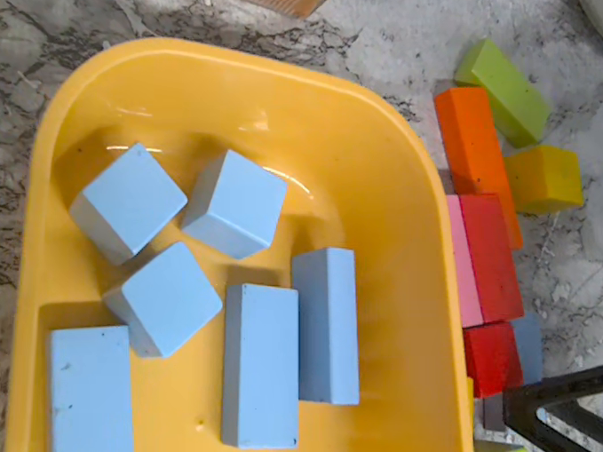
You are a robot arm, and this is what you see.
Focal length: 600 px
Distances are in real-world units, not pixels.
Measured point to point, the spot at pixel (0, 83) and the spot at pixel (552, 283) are 31.9 centimetres apart.
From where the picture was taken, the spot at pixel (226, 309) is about 25.1 centimetres away.
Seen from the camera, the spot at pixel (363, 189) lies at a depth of 27.1 centimetres.
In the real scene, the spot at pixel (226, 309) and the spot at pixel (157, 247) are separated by 3.8 centimetres, point to point.
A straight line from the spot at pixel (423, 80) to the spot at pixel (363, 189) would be 11.1 centimetres long.
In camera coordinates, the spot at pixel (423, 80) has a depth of 35.3 centimetres.
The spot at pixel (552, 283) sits 38.1 centimetres from the camera.
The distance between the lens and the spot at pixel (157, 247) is 24.0 centimetres.
